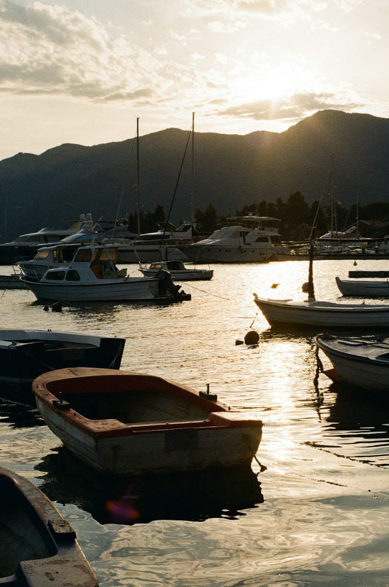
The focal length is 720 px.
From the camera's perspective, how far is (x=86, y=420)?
9.81m

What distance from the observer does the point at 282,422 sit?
13.5 meters

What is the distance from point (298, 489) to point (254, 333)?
16.7 meters

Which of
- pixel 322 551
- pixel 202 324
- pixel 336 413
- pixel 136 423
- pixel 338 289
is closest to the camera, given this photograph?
pixel 322 551

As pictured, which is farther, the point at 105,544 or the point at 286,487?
the point at 286,487

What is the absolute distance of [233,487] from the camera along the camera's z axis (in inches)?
368

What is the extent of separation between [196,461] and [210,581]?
280 centimetres

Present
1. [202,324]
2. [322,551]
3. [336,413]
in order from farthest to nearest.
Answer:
[202,324]
[336,413]
[322,551]

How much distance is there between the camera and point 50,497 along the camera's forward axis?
360 inches

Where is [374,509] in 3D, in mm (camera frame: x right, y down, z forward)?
(2151, 2576, 8499)

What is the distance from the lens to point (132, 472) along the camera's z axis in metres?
9.19

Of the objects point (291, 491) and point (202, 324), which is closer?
point (291, 491)

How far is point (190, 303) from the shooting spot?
42.8 m

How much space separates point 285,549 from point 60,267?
39.3 meters

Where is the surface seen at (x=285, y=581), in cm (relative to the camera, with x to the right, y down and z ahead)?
(83, 264, 652)

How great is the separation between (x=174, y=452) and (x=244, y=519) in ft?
4.63

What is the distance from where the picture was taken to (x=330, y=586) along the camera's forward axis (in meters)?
6.42

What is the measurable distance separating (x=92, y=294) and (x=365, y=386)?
1055 inches

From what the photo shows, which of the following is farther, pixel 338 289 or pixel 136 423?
pixel 338 289

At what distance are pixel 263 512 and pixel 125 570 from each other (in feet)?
7.09

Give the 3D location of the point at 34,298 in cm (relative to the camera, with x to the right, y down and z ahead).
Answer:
(-1087, 35, 4897)

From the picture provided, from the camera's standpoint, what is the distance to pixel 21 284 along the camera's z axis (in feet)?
193

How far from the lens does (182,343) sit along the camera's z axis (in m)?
25.6
